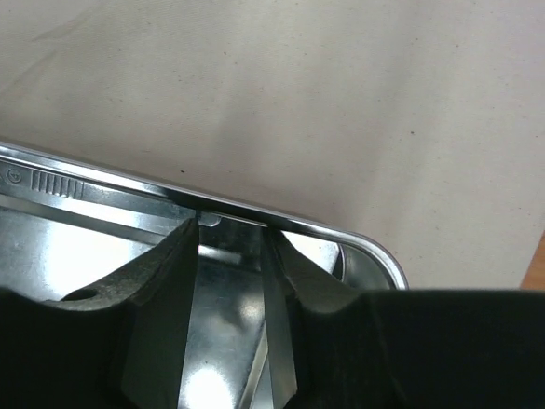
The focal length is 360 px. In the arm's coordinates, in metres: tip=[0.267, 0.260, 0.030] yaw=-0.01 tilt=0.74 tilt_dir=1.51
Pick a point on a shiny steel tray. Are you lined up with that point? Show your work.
Shiny steel tray: pixel (43, 223)
Going straight down, the gripper lands at: (228, 225)
Error right in the picture ≈ -0.080 m
Error up in the picture ≈ 0.001 m
Picture right, in the arm's axes = (cos(yaw), sin(yaw)) = (cos(-0.01), sin(-0.01)) = (1.000, -0.010)
Picture up, in the arm's axes = (-sin(yaw), cos(yaw)) = (0.010, 1.000)
Move = error right * picture right + error up * picture up = -0.080 * (1.000, -0.010) + 0.001 * (0.010, 1.000) = (-0.080, 0.002) m
New position = tip + move = (0.267, 0.260) + (-0.080, 0.002) = (0.187, 0.262) m
Length of the move = sqrt((-0.080)^2 + 0.002^2) = 0.080 m
Lined up (within 0.02 m)? 0.080 >= 0.02, so no
